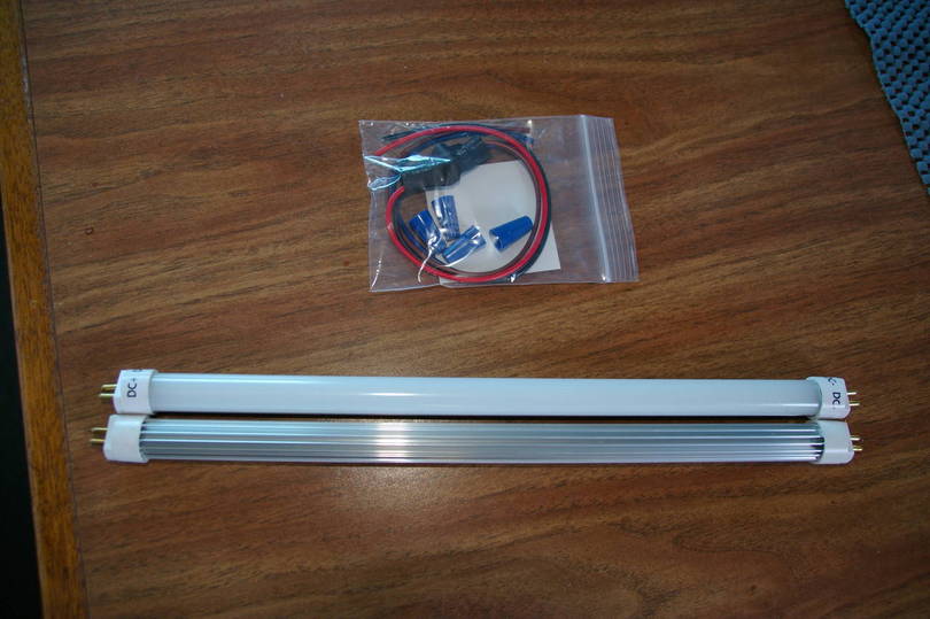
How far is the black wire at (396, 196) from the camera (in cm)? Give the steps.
Endpoints: (385, 208), (550, 208)
Physical span ≈ 6.9 cm
Span in the image = 550 − 385 = 165 px
Focal length ≈ 700 px
Distance from the camera = focal length × physical span ÷ span in the image = 700 × 6.9 ÷ 165 = 29.3 cm
